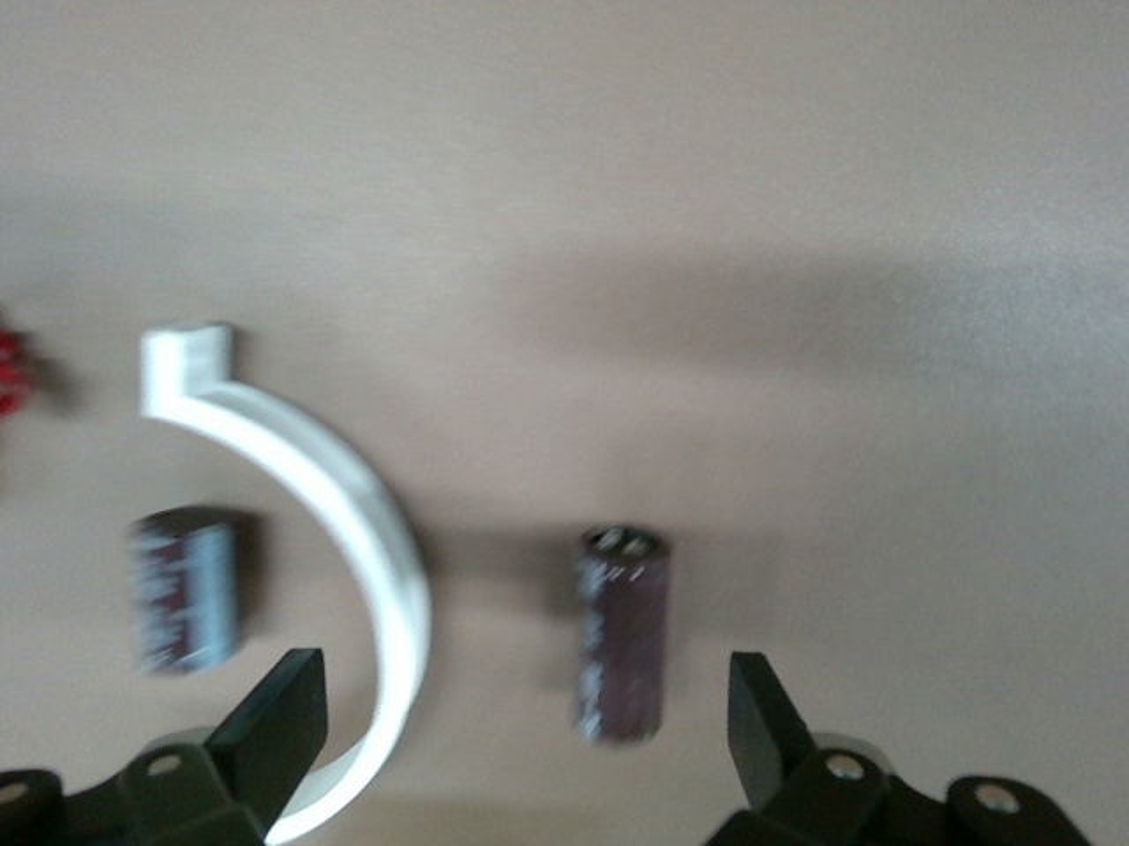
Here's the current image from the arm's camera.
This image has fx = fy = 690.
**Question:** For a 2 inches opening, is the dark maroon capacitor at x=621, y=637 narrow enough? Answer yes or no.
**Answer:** Yes.

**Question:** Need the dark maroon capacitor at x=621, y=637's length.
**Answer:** 2.6 inches.

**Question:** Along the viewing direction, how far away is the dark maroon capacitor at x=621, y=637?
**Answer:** 8.1 inches.

